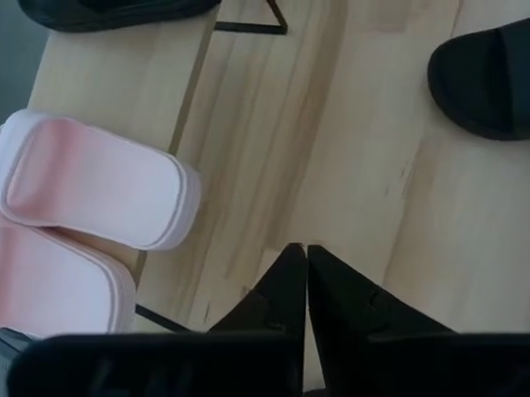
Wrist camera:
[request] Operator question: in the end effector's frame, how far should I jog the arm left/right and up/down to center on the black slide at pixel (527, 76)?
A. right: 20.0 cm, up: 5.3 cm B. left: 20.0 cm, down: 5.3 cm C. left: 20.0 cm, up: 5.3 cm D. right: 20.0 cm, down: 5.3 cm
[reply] A
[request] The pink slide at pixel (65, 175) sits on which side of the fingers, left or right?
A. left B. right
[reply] A
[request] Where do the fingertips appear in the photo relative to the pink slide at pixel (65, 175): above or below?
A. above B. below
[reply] B
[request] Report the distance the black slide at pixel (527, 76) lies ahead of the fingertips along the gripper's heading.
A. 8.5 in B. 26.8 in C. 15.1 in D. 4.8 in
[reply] A
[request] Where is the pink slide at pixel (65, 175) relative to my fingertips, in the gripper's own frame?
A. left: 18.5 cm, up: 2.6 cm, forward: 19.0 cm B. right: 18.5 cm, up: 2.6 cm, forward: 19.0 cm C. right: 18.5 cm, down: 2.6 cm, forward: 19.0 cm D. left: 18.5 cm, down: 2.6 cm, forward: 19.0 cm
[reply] D
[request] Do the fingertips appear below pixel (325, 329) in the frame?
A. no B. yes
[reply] A
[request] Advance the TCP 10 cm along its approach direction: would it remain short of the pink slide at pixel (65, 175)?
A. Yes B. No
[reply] A
